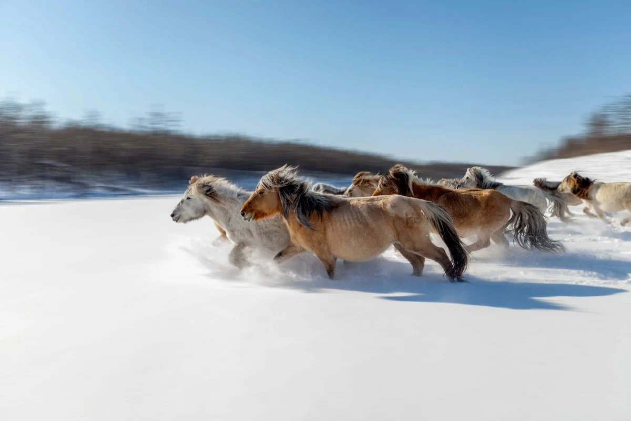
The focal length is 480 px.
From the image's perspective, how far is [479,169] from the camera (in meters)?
8.02

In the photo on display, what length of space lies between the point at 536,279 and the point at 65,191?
17360mm

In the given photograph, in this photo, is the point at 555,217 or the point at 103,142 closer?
the point at 555,217

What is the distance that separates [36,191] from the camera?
17203 mm

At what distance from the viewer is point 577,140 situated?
866 inches

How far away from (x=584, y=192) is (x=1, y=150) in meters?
19.9

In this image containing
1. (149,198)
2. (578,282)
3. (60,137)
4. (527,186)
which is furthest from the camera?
(60,137)

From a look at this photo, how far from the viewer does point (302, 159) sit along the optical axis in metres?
24.8

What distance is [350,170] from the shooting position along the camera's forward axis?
2430 centimetres

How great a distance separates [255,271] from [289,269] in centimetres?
39

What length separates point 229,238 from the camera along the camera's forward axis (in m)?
5.63

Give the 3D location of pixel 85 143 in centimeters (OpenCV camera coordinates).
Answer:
(-993, -290, 2061)

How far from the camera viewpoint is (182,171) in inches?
845

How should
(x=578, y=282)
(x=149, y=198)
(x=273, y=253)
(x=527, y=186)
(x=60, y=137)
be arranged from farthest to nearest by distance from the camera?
(x=60, y=137) → (x=149, y=198) → (x=527, y=186) → (x=273, y=253) → (x=578, y=282)

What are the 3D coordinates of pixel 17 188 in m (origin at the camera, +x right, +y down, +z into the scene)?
(-10.80, -0.79, 17.25)

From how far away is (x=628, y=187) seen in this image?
874cm

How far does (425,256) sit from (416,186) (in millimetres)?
1719

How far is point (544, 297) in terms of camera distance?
12.8ft

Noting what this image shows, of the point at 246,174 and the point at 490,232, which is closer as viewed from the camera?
the point at 490,232

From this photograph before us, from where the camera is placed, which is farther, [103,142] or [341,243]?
[103,142]

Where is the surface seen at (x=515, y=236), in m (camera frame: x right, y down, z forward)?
(2.55, 0.32, 6.06)

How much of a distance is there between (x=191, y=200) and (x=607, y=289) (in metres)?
4.49

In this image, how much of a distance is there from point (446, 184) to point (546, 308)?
449 cm
